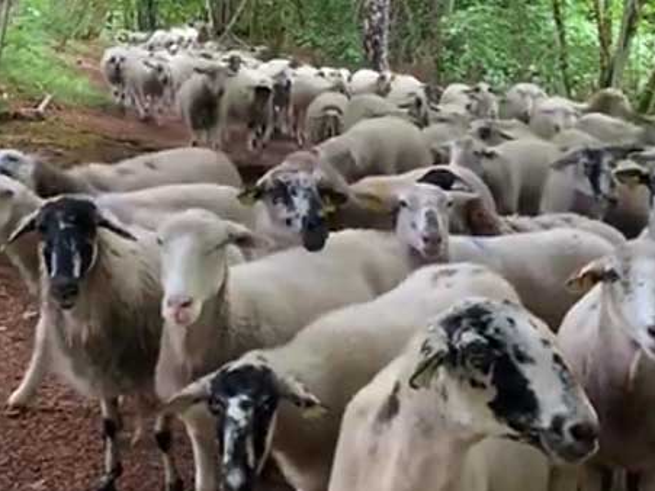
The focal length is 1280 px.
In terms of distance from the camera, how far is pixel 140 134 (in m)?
16.2

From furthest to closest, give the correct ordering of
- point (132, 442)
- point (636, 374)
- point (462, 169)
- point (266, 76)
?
point (266, 76) > point (462, 169) > point (132, 442) > point (636, 374)

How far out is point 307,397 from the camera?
3.97m

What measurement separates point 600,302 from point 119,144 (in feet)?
32.9

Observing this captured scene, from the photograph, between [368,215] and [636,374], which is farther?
[368,215]

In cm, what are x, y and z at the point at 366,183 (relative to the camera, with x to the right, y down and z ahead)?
(22, -35, 729)

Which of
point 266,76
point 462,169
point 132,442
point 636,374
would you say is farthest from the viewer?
point 266,76

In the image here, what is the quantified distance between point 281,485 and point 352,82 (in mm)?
10063

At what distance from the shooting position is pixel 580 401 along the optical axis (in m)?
3.13

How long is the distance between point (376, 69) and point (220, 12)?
778 cm

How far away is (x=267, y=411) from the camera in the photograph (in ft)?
12.9

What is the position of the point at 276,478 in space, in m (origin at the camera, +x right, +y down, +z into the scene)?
(-0.23, 1.05, 5.79)

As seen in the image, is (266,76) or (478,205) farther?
(266,76)

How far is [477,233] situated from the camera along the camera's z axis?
279 inches

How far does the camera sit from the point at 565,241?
6.30m

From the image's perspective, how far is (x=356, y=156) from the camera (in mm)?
9310

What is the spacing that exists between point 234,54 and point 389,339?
1352 cm

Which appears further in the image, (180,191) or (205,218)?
(180,191)

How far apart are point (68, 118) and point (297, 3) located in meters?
4.80

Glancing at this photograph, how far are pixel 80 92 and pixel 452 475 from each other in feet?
54.3

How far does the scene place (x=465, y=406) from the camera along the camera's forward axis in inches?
126

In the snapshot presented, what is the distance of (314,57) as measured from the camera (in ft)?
73.8

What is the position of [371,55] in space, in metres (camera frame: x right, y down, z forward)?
(0.60, -2.61, 17.65)
